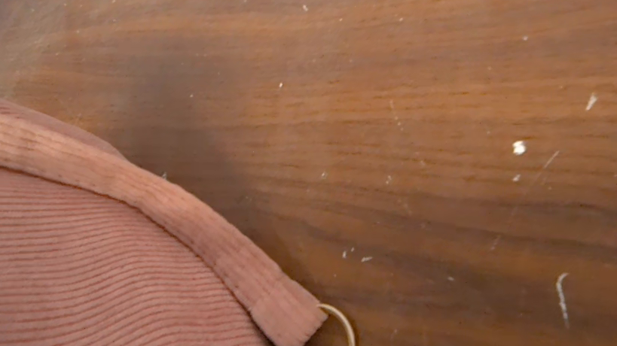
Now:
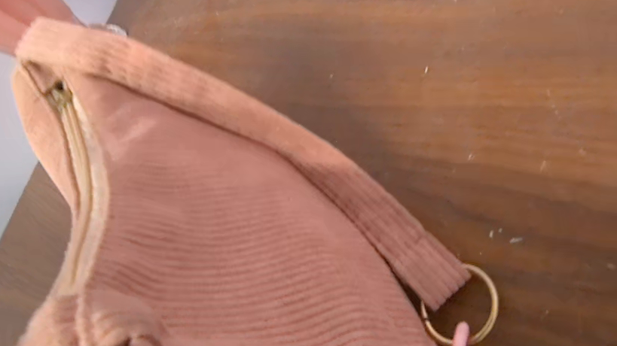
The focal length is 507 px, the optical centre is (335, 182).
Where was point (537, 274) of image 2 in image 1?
[387, 291]
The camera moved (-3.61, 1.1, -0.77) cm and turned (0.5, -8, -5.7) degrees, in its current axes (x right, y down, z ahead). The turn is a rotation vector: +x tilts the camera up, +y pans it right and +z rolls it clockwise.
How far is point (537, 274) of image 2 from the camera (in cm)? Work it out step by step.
Match in image 1: (387, 291)
Lens distortion: small, but non-square pixels can throw off triangulation
Estimated depth ≈ 20.0 cm
